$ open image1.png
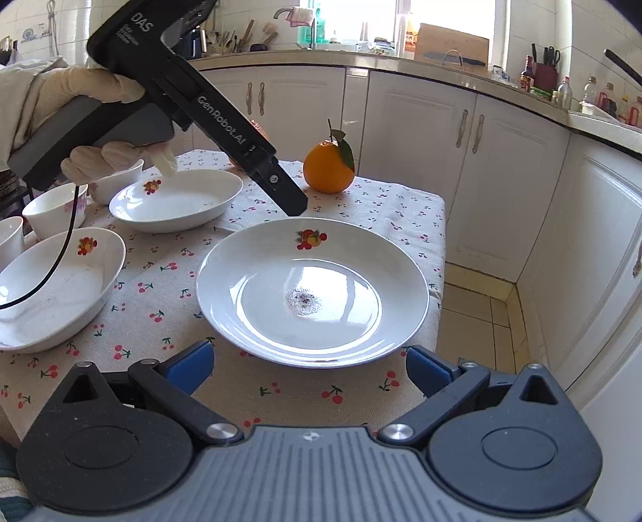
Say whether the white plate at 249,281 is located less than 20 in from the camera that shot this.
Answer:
yes
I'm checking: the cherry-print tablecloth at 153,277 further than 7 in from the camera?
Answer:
yes
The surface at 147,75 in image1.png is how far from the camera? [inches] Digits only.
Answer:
4.7
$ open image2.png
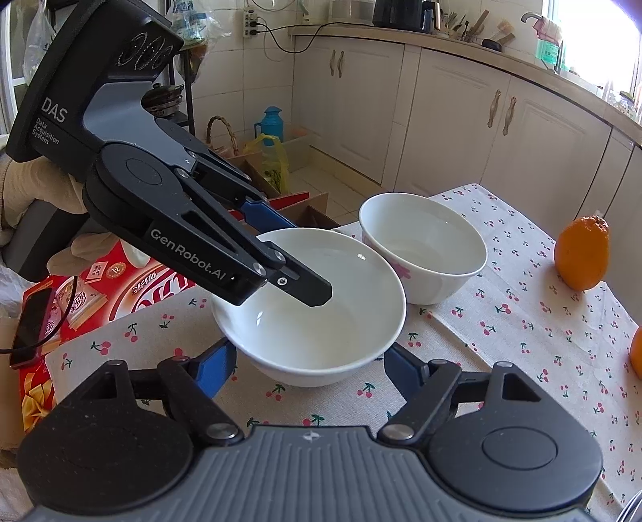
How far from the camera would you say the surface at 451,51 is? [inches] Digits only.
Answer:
28.6
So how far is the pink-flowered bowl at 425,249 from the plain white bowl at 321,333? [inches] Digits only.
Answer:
5.6
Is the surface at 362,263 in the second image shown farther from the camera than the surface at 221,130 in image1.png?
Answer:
yes
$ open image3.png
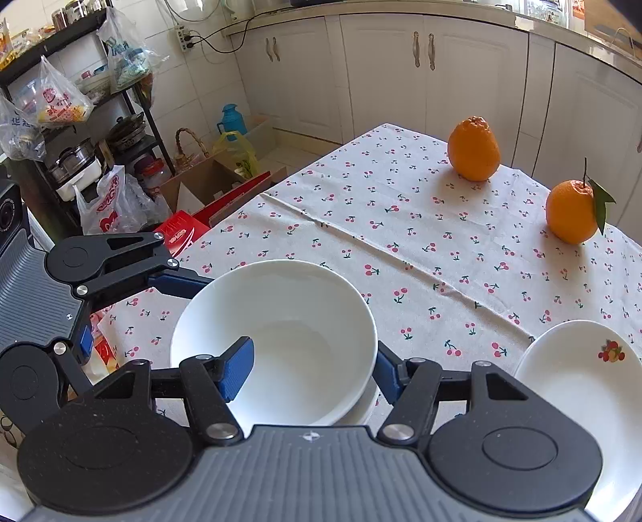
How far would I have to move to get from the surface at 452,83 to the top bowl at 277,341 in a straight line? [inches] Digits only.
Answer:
42.3
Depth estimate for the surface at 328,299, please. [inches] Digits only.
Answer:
6.2
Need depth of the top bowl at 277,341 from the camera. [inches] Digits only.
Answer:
6.6
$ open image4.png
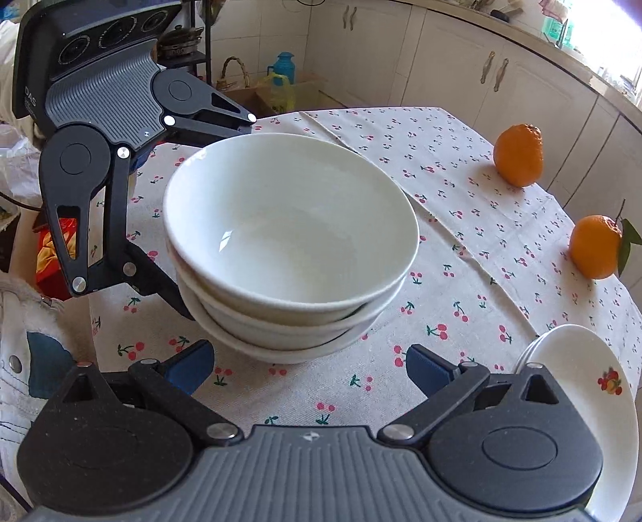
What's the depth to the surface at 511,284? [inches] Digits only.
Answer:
9.1
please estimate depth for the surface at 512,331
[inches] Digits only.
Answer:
7.9
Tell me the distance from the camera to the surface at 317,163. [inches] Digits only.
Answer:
6.1
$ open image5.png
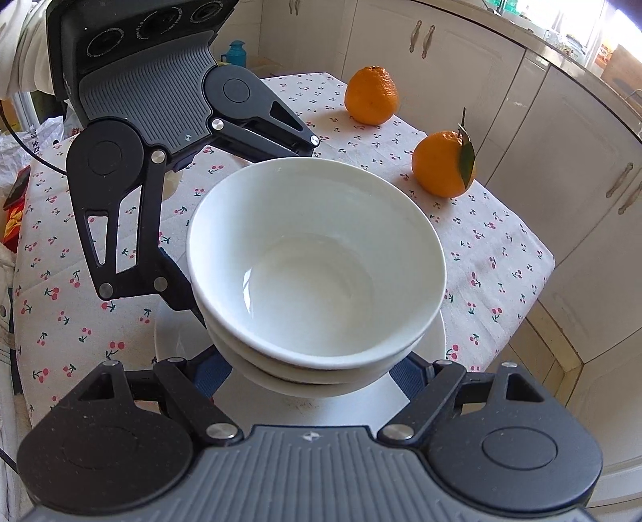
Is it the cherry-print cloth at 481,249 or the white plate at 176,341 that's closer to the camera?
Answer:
white plate
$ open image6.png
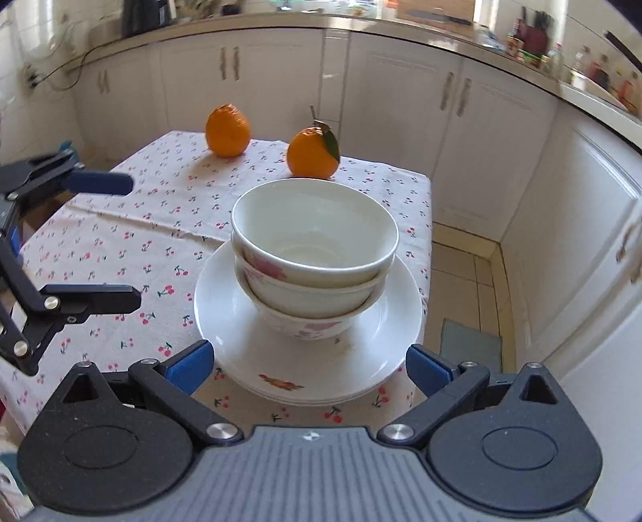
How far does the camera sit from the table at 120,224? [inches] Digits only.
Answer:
13.6
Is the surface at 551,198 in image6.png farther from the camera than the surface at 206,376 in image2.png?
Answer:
yes
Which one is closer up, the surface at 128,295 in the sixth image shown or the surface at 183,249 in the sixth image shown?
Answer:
surface at 128,295 in the sixth image shown
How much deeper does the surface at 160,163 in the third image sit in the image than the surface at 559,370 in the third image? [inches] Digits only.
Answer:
42.4
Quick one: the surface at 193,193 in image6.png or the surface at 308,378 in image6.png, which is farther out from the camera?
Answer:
surface at 193,193 in image6.png
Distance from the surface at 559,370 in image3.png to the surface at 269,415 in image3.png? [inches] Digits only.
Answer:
9.9
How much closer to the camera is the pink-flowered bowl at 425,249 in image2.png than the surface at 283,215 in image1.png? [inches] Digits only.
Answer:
4.4
